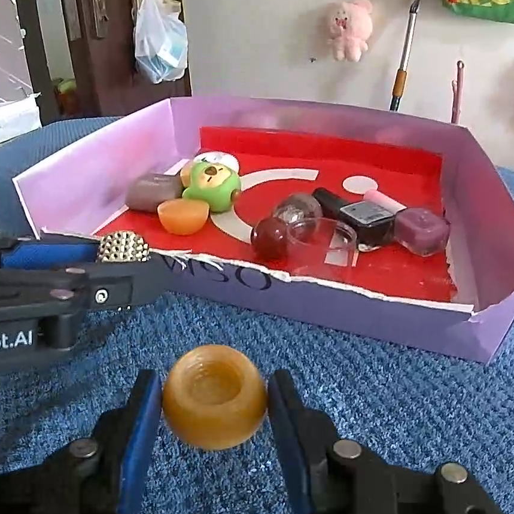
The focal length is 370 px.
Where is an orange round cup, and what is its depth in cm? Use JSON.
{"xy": [215, 405], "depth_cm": 11.0}
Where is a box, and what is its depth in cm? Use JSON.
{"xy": [505, 255], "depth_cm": 15.2}
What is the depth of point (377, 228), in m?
0.22
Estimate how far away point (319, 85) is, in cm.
119.8
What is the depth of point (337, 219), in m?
0.24
